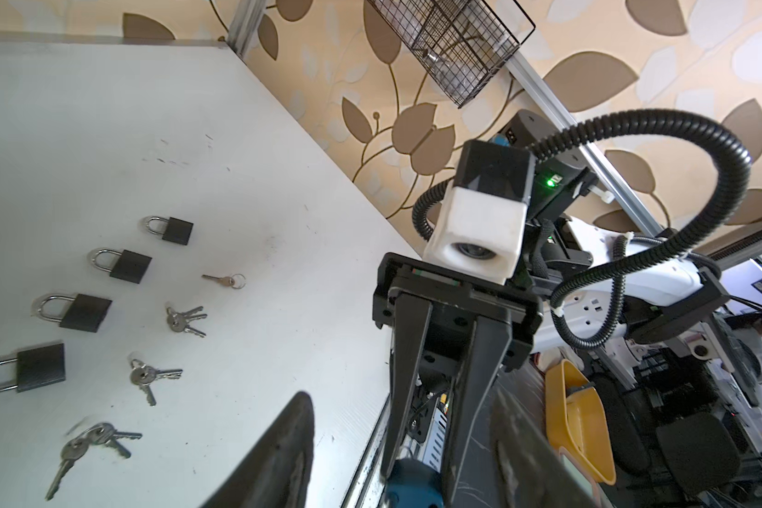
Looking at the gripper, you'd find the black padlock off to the left in this shot.
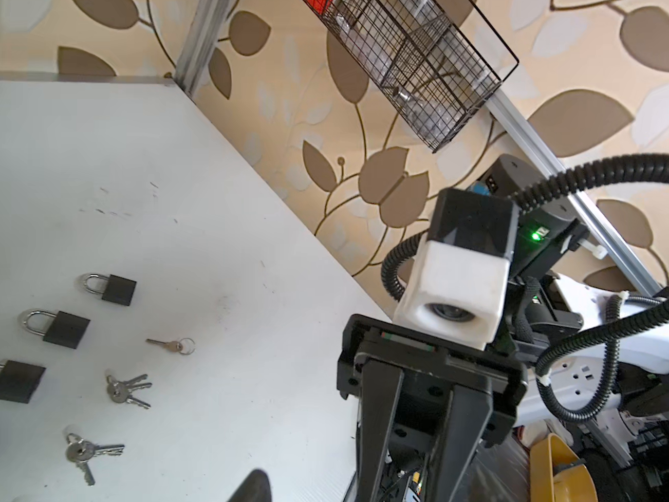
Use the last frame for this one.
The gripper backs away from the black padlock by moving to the right.
